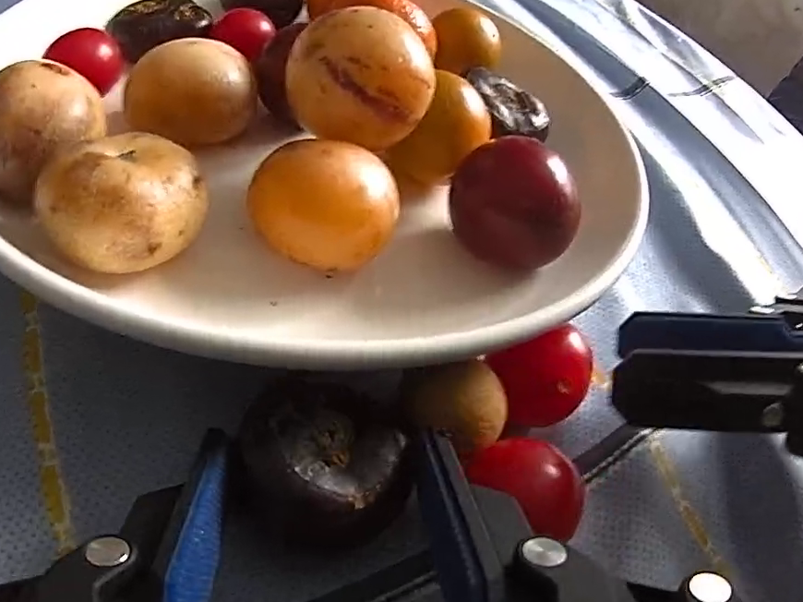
Operator: If the cherry tomato seen at <528, 470> must leave the photo by the nearest side, which way does it travel, right or left?
Robot: right
Operator: Assuming identical actual sizes, which would cover fewer pixels: the dark wrinkled fruit seen at <144, 24> or the cherry tomato seen at <528, 470>?
Robot: the dark wrinkled fruit
Operator: Does moving the cherry tomato seen at <528, 470> leftward, as the camera sees it, eat into the gap between it and the smooth round orange fruit seen at <323, 203>?
Robot: yes
Operator: If an object sitting exactly at the photo's centre swapped places with the dark wrinkled fruit seen at <144, 24>, which way would that object move, left or right?
Robot: left
